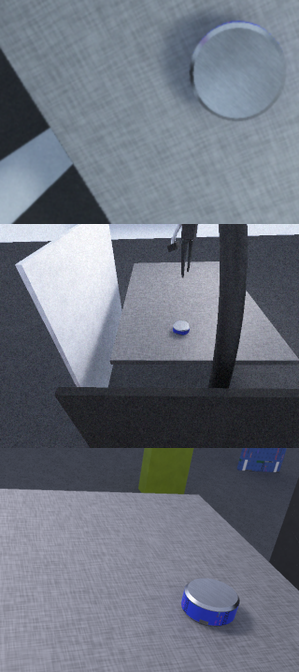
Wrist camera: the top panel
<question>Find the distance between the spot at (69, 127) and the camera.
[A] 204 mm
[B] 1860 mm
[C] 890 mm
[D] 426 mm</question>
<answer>D</answer>
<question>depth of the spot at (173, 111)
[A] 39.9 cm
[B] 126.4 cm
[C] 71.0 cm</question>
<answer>A</answer>
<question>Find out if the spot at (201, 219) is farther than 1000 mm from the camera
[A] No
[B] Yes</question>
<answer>A</answer>
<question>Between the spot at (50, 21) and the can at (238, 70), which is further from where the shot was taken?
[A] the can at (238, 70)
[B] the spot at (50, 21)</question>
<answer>B</answer>
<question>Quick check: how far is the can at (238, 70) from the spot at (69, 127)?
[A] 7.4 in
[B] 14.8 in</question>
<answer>A</answer>
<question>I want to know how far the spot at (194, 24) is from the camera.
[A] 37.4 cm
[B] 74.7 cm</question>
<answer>A</answer>
